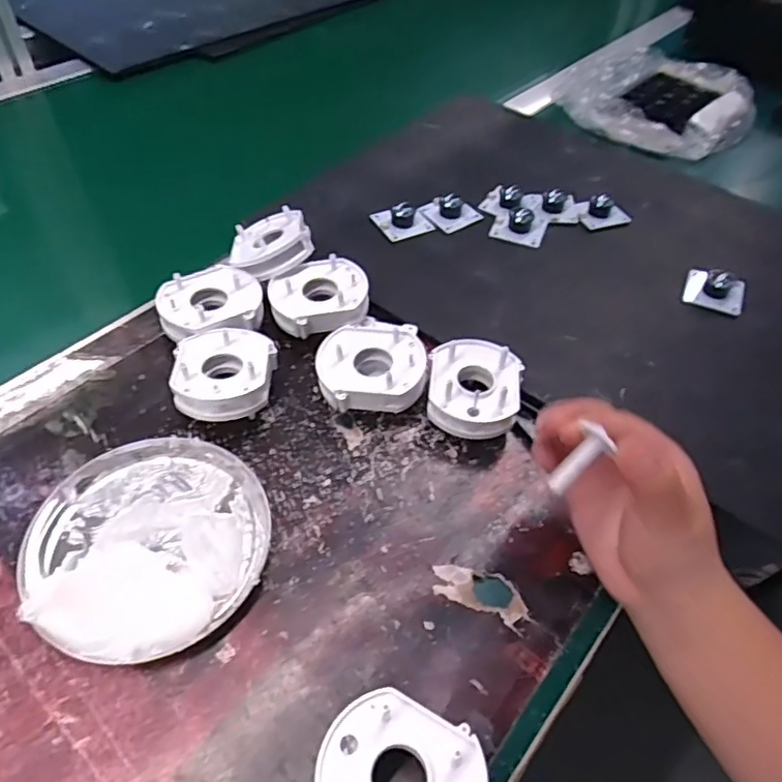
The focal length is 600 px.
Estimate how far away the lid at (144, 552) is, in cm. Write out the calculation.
Opposite edges: (19, 548), (270, 547)
True span ≈ 13.9 cm
Apparent span = √((270 − 19)² + (548 − 547)²) = 251 px
Depth = focal length × true span ÷ apparent span = 600 × 13.9 ÷ 251 = 33.2 cm
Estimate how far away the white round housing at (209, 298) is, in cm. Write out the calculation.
Opposite edges: (155, 309), (262, 292)
True span ≈ 7.9 cm
Apparent span = √((262 − 155)² + (309 − 292)²) = 108 px
Depth = focal length × true span ÷ apparent span = 600 × 7.9 ÷ 108 = 43.9 cm
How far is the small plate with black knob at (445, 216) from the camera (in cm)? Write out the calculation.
Opposite edges: (417, 209), (483, 218)
True span ≈ 6.1 cm
Apparent span = √((483 − 417)² + (218 − 209)²) = 67 px
Depth = focal length × true span ÷ apparent span = 600 × 6.1 ÷ 67 = 54.6 cm
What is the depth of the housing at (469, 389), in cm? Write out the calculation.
Opposite edges: (475, 339), (475, 440)
True span ≈ 6.7 cm
Apparent span = 440 − 339 = 101 px
Depth = focal length × true span ÷ apparent span = 600 × 6.7 ÷ 101 = 39.8 cm
